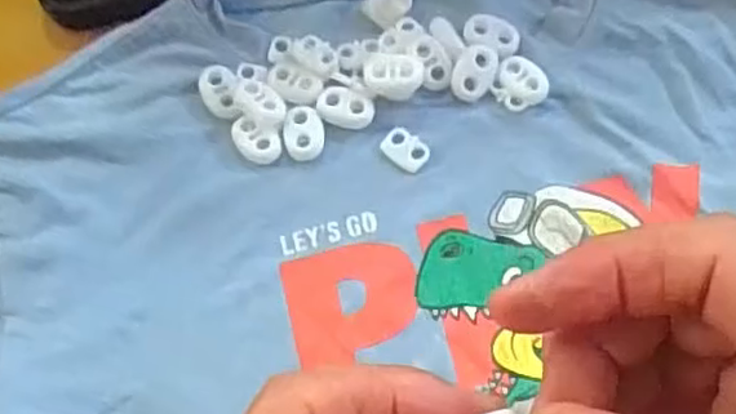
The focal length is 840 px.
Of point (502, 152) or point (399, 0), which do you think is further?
point (399, 0)

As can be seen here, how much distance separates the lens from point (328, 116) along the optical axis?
32.3 cm

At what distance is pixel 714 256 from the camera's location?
153 mm

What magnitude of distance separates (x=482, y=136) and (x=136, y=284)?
5.44 inches

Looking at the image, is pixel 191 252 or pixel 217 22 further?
pixel 217 22

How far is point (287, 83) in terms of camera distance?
12.97 inches

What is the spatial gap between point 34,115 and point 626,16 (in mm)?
237

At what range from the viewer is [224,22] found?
0.34 m

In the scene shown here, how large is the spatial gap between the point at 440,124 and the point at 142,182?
0.378 ft

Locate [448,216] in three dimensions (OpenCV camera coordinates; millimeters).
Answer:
(29, 3, 305)

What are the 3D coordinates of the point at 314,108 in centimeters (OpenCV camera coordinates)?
(-2.0, -3.7, 32.5)

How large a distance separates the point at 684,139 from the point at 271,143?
0.511 ft

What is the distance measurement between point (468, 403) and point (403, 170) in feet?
0.49

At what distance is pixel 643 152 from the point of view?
309 millimetres

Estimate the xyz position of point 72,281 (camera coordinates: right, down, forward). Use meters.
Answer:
(-0.105, 0.027, 0.306)

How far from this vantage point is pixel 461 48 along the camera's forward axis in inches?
12.87

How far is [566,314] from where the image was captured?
6.53 inches

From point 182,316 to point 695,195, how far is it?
0.617ft

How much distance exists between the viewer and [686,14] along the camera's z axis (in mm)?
332

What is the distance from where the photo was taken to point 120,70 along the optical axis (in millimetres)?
345

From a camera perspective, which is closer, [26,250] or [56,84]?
[26,250]
